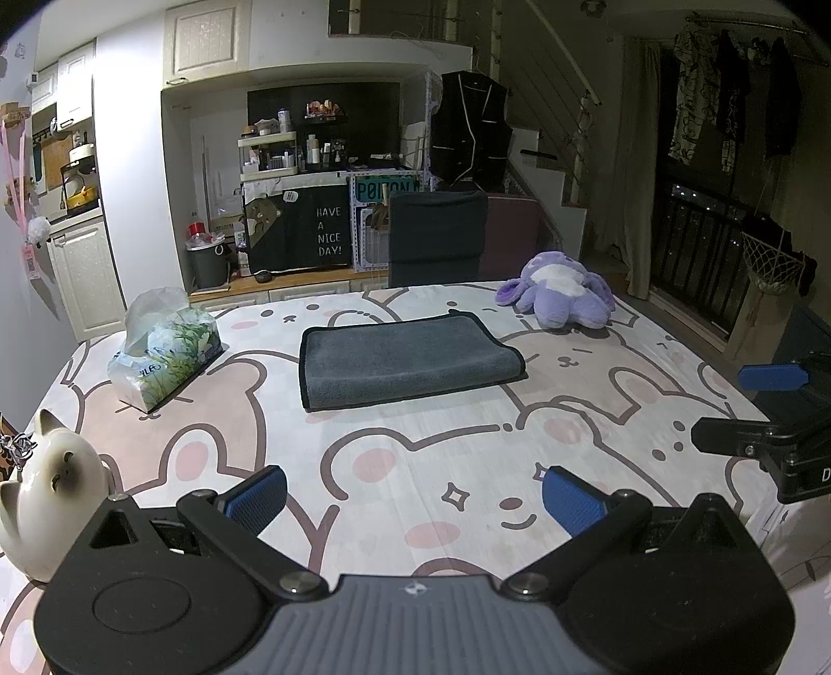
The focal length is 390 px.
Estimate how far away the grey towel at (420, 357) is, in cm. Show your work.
Real size ≈ 29.6 cm
Edge pixels: (299, 371), (509, 347)
Size in the image = √((509 - 299)² + (371 - 347)²) = 211 px
Distance from the camera = focal length × real size / size in the image = 390 × 29.6 / 211 = 54.7 cm
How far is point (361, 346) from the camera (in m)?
0.569
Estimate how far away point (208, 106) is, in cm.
169.1
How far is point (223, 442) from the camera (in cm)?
41.2
